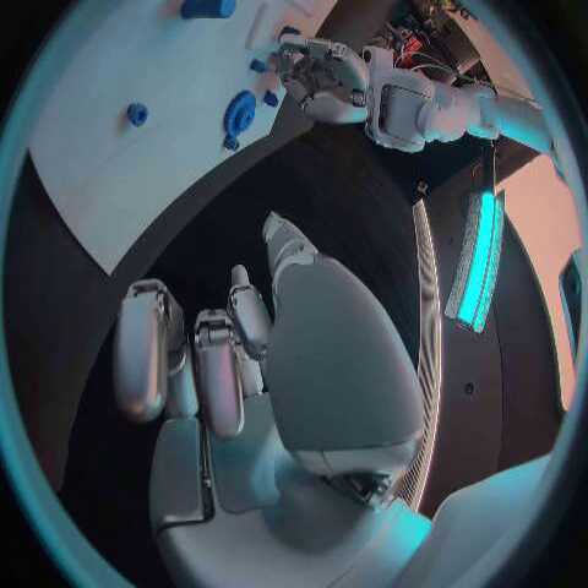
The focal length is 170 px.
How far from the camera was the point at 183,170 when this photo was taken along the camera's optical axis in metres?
0.177

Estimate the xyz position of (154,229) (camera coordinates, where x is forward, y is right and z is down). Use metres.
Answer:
(0.202, -0.207, -0.079)

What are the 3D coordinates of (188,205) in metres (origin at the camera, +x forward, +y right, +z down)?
(0.256, -0.184, -0.129)

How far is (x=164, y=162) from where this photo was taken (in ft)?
0.448

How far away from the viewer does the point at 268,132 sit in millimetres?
323

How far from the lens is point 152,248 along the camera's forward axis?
21.9 cm

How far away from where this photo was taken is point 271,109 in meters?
0.255

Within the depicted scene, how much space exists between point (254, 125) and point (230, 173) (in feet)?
0.345

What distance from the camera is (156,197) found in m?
0.159

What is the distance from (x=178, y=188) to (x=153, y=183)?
2.08 inches

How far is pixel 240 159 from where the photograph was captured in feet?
1.056

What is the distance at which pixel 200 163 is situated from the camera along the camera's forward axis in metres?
0.200

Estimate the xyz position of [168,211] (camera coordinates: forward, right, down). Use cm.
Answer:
(21.0, -19.0, -10.4)

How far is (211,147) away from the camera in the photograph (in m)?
0.197
